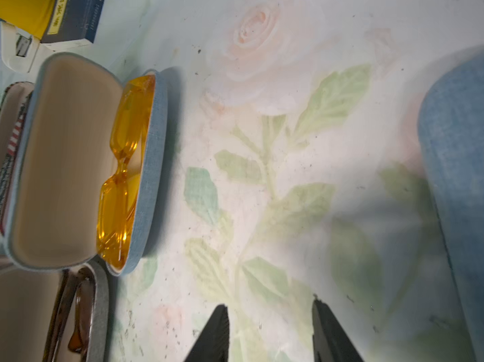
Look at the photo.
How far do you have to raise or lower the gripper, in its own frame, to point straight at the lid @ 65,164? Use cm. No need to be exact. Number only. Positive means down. -2
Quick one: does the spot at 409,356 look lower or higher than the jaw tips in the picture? lower
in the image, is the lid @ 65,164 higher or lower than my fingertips higher
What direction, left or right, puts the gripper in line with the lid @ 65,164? left
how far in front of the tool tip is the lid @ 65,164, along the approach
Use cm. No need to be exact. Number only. 10
